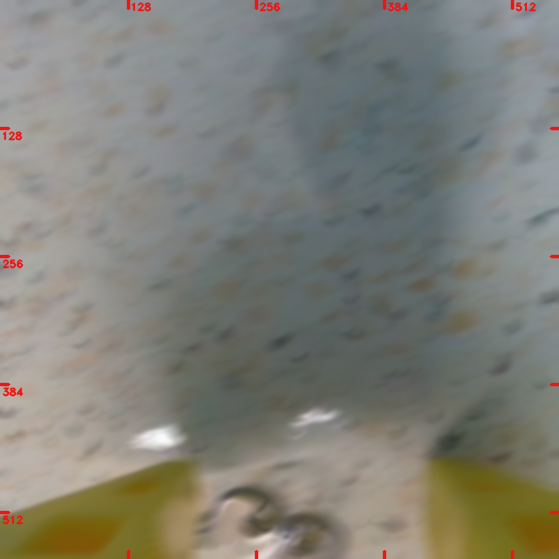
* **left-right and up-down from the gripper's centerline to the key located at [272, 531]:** left: 7 mm, then down: 16 mm
